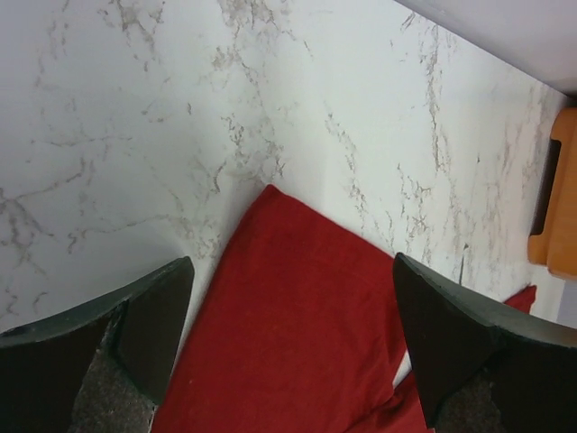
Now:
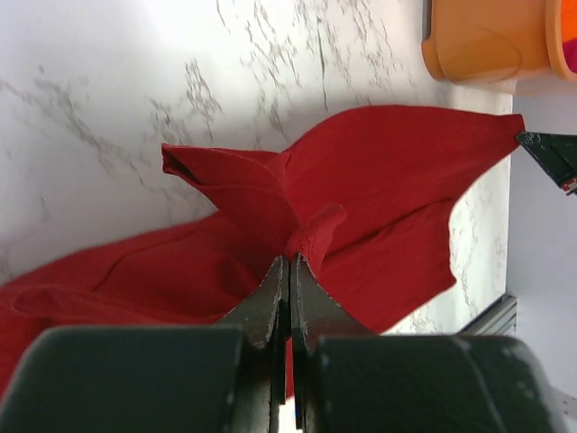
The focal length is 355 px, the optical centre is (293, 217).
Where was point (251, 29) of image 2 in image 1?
hidden
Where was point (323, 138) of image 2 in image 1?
hidden
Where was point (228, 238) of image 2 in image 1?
out of view
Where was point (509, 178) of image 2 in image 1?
hidden
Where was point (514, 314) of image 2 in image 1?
out of view
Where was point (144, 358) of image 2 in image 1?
on the gripper
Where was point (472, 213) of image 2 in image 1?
hidden
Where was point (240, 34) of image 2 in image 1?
hidden
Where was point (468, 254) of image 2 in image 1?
hidden
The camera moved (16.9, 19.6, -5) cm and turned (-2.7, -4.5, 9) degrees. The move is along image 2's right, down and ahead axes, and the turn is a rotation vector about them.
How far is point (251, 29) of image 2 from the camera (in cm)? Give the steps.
In image 1: hidden, so can't triangulate
Estimated depth ≈ 33.3 cm
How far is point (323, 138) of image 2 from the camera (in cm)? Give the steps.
In image 1: hidden, so can't triangulate
Estimated depth ≈ 38.6 cm
